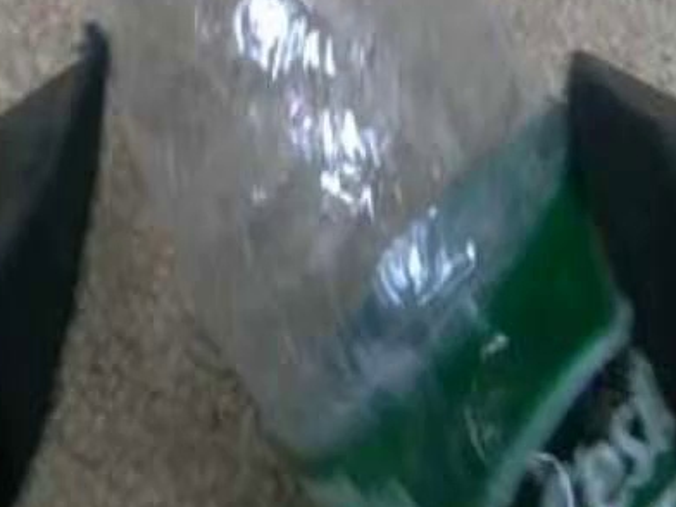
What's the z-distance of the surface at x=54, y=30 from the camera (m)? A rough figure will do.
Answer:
0.14 m
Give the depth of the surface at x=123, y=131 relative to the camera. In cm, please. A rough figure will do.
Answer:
14 cm
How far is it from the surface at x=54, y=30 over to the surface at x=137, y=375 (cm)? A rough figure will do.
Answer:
5 cm
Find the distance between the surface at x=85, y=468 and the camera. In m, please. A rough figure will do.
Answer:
0.14 m
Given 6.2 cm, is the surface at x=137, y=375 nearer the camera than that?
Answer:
no
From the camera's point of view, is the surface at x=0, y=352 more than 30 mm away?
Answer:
yes
